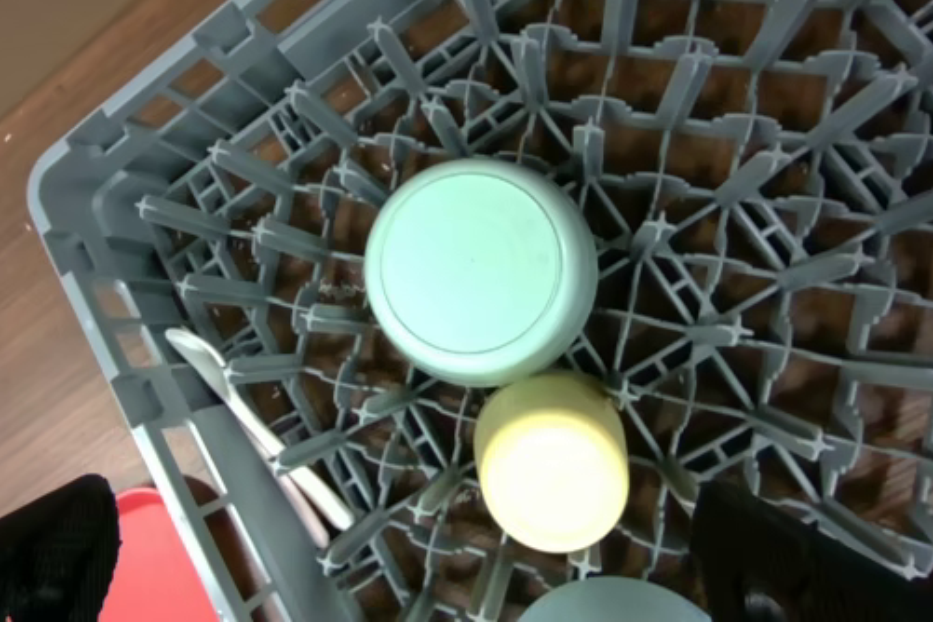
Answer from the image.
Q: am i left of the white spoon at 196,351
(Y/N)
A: N.
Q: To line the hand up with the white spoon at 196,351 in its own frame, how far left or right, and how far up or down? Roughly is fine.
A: Left 124 mm, then down 111 mm.
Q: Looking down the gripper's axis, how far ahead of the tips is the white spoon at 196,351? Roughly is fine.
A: 234 mm.
